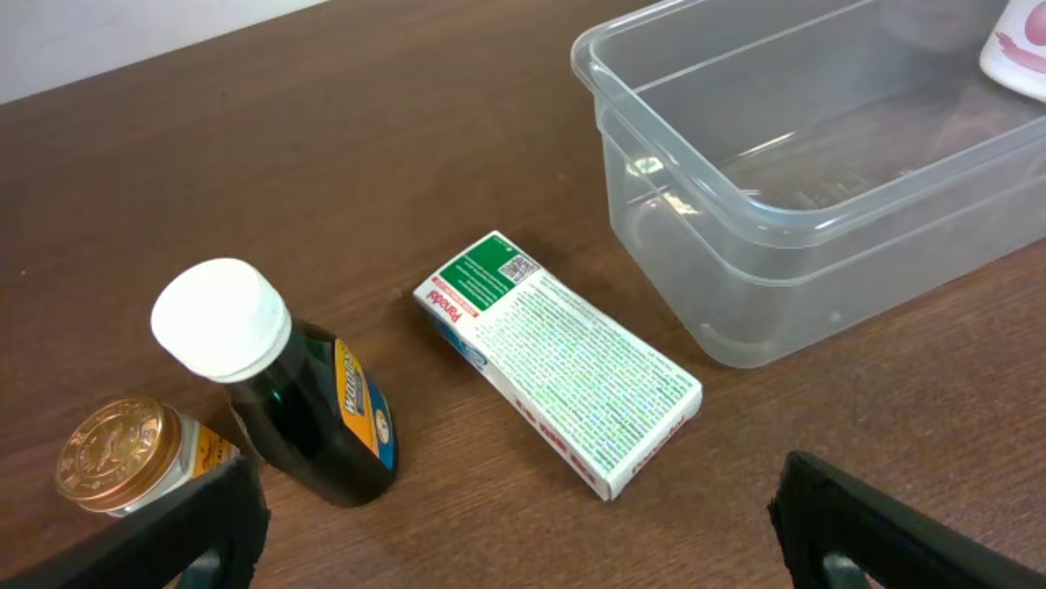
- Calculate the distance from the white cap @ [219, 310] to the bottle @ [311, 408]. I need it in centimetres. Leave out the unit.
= 4.3
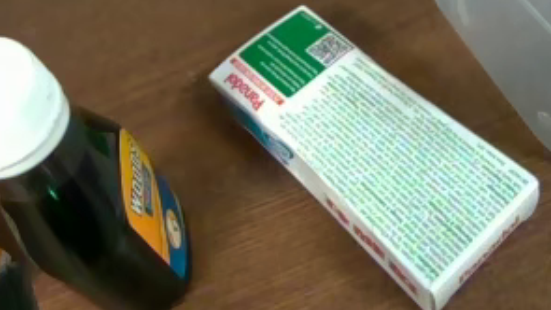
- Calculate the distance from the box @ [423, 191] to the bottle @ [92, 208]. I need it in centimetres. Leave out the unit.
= 10.0
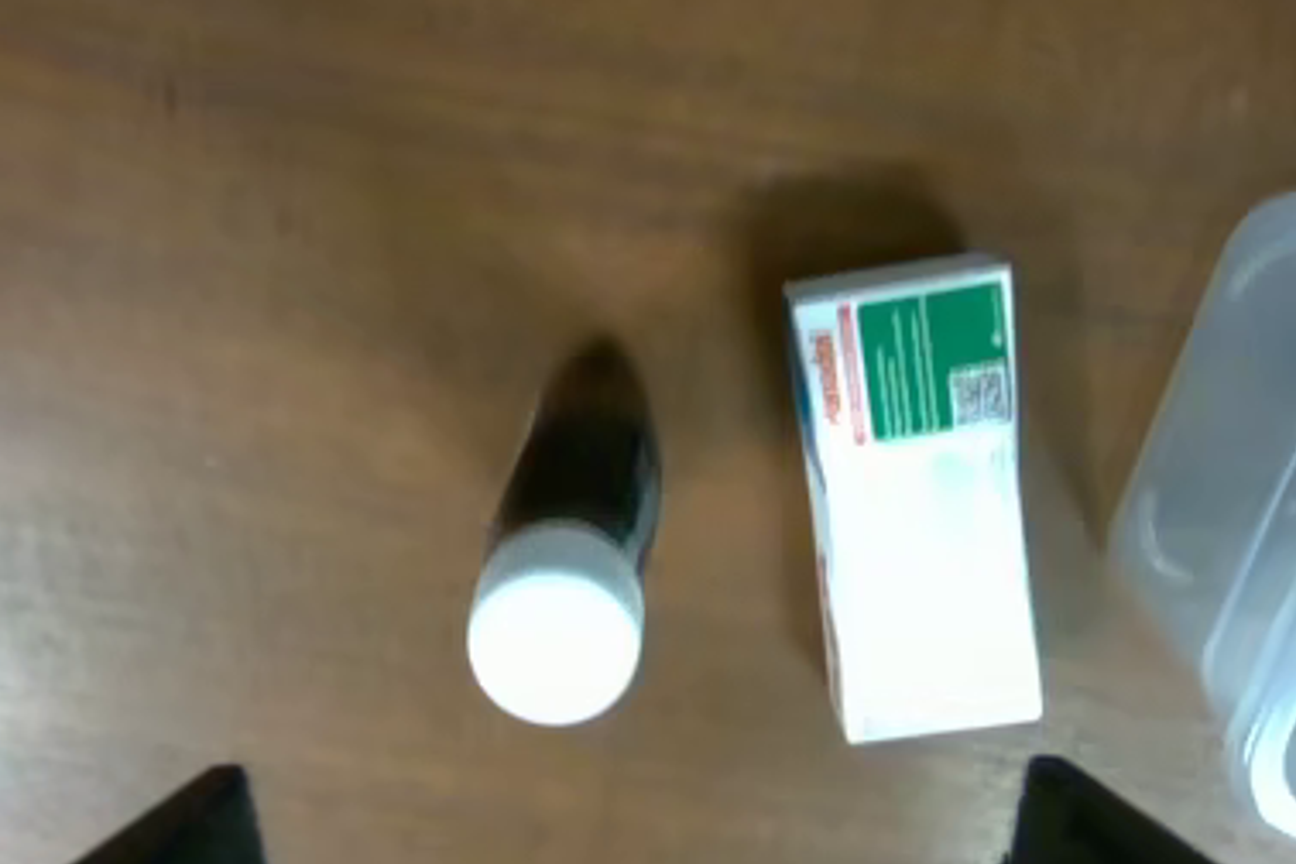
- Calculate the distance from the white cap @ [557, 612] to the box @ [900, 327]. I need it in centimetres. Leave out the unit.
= 11.5
